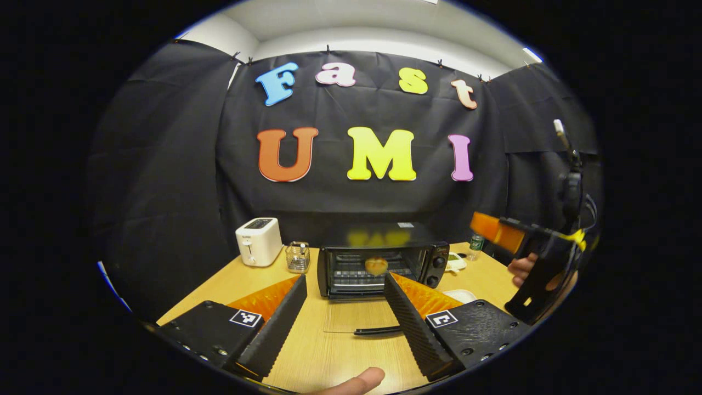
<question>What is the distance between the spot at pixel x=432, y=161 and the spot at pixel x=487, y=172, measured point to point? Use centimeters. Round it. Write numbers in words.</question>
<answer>Thirty-eight centimetres</answer>
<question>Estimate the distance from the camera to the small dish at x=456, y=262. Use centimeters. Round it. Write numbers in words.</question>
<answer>Fifty-six centimetres</answer>
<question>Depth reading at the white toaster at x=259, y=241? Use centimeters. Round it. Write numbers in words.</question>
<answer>Fifty-four centimetres</answer>
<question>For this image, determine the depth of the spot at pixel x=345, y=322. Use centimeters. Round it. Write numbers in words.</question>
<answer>Thirty-four centimetres</answer>
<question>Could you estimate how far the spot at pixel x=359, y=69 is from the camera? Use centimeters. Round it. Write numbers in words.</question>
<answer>Seventy-seven centimetres</answer>
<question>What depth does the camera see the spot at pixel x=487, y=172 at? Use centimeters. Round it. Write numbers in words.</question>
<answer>Seventy-seven centimetres</answer>
